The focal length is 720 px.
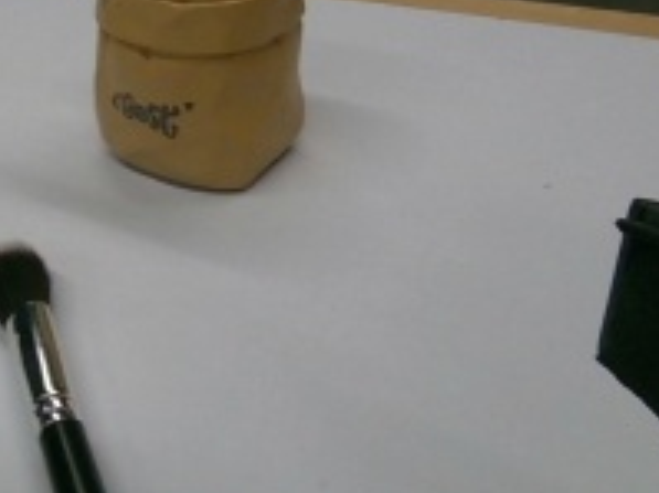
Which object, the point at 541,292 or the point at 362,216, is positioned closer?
the point at 541,292

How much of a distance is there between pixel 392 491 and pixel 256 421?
0.037 metres

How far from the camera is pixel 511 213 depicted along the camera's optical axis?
0.898 feet

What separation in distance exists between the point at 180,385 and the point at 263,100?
111 mm

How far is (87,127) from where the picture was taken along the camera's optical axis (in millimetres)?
315

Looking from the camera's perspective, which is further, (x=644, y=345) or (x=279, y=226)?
(x=279, y=226)

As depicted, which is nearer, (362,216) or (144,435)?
(144,435)

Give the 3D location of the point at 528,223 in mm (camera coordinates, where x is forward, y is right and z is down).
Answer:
(269, 67, -9)

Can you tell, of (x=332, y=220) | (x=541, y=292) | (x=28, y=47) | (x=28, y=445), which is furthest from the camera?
(x=28, y=47)

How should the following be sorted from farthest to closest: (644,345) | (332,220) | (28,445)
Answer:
(332,220) → (28,445) → (644,345)

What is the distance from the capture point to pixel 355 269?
244mm

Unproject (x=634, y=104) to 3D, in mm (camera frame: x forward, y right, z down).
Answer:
(346, 132, -64)

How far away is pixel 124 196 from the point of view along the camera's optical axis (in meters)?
0.271

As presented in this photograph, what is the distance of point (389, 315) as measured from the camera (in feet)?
0.748

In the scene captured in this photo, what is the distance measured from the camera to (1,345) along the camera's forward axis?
0.207m

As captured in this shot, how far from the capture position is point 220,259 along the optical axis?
244mm

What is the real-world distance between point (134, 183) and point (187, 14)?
78 millimetres

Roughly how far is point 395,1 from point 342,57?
14.6 cm

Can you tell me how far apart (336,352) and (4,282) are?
0.332 feet

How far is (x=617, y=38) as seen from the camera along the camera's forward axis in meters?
0.412

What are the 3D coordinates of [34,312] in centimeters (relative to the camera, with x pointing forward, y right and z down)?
(20.0, -8.5, 2.0)

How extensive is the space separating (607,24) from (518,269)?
0.951 feet

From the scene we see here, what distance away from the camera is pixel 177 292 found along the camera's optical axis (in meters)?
0.230
